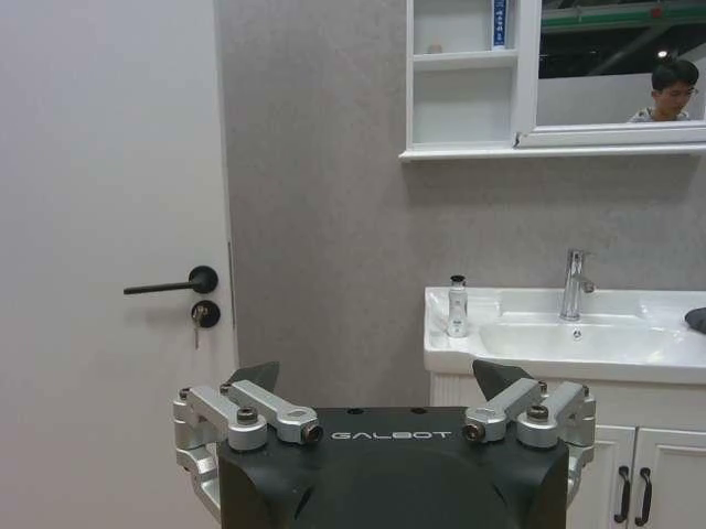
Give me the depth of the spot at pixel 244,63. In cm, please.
The camera is separated from the spot at pixel 244,63 by 124.8 cm.
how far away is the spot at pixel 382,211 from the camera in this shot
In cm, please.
In camera coordinates, the spot at pixel 382,211 has a depth of 126.8 cm.
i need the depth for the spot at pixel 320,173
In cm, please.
The spot at pixel 320,173 has a depth from the camera of 127.3 cm.
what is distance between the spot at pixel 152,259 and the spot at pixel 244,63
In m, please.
distance from the spot at pixel 152,259 to the spot at pixel 244,63 is roughly 0.734 m
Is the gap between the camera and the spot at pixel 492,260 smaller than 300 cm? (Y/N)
Y.
